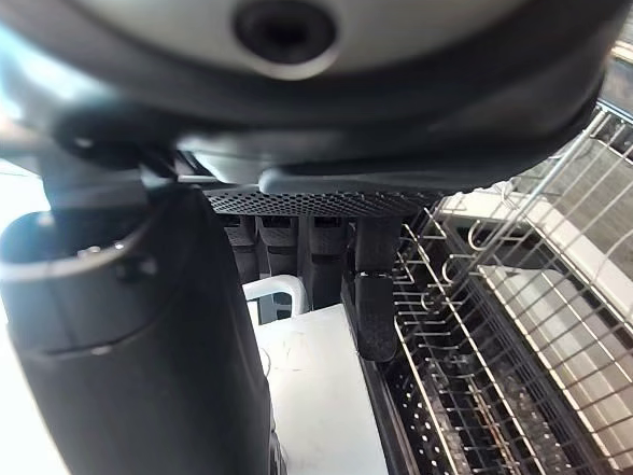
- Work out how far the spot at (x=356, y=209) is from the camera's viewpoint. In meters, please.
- The spot at (x=356, y=209) sits about 0.090 m away.
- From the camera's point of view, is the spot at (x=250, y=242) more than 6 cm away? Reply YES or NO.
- YES.
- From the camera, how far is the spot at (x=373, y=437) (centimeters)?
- It's 10.8 cm away.
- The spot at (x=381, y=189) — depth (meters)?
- It's about 0.066 m away.
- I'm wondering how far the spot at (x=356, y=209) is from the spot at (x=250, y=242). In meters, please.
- About 0.074 m.
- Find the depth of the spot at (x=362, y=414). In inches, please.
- 4.3 in, roughly.
